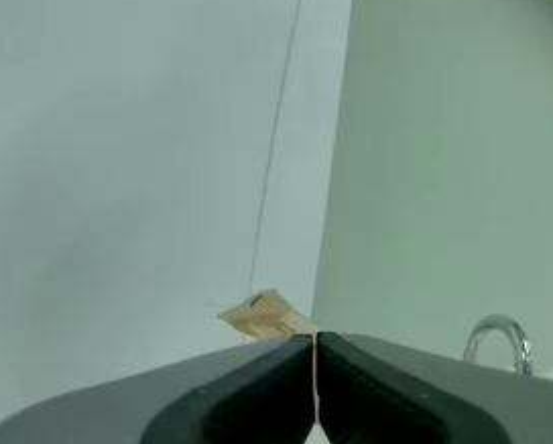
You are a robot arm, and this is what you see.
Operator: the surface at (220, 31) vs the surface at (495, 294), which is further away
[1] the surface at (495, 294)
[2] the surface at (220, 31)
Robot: [1]
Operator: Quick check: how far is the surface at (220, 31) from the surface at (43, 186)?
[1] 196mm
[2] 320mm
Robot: [2]
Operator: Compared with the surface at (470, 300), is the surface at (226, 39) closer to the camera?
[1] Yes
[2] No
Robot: [1]
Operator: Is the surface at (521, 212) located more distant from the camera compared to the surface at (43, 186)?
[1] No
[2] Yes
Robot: [2]
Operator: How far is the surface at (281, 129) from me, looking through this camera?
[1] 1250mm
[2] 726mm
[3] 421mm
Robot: [3]
